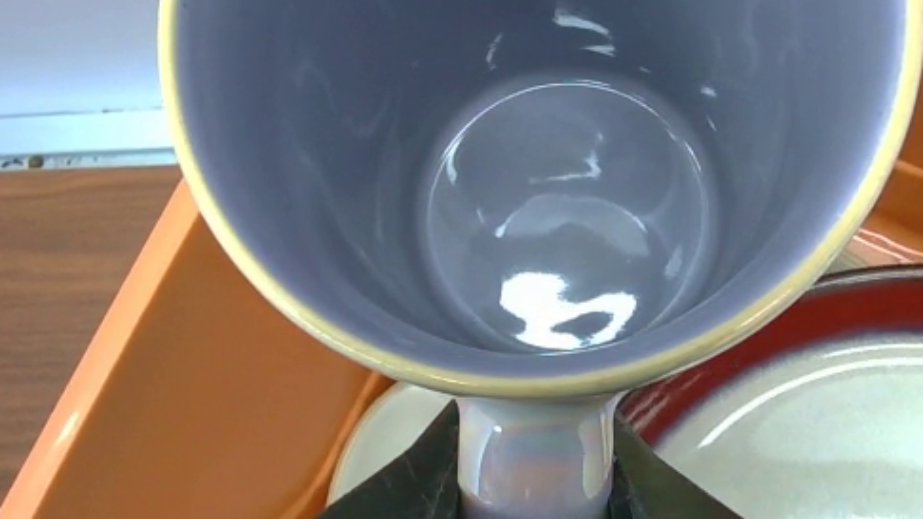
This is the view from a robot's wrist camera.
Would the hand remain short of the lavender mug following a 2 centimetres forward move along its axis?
yes

